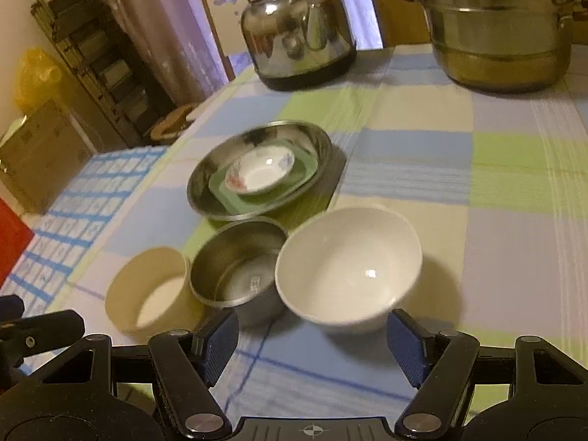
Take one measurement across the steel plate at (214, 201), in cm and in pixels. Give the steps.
True size ≈ 21.1 cm
Opposite edges: (188, 200), (330, 141)
Apparent size = sqrt((330 - 188)^2 + (200 - 141)^2) = 154 px
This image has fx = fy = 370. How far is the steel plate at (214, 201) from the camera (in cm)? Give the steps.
Distance = focal length * true size / apparent size = 370 * 21.1 / 154 = 50.7 cm
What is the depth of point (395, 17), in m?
0.705
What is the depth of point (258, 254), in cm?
41.8
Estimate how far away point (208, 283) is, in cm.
39.3
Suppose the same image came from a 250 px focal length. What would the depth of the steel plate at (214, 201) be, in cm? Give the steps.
Distance = focal length * true size / apparent size = 250 * 21.1 / 154 = 34.3 cm
